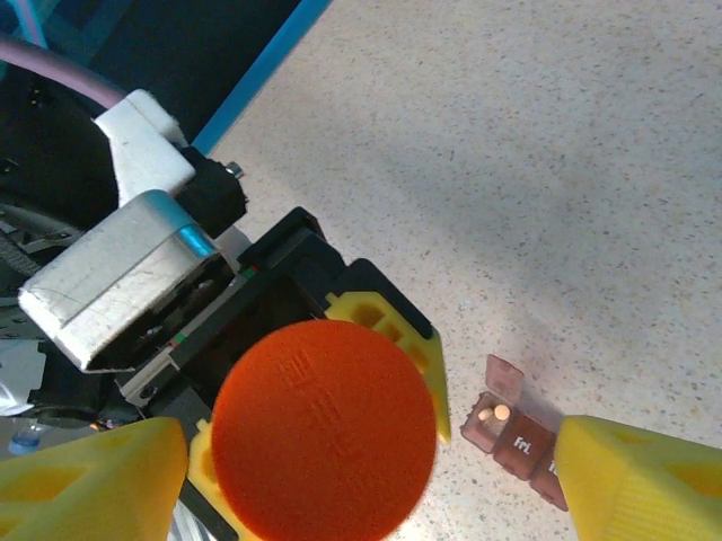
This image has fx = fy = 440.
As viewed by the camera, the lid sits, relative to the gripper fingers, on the right.
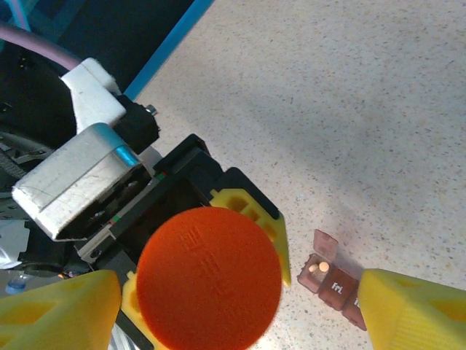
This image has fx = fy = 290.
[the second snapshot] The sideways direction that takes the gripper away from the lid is left.
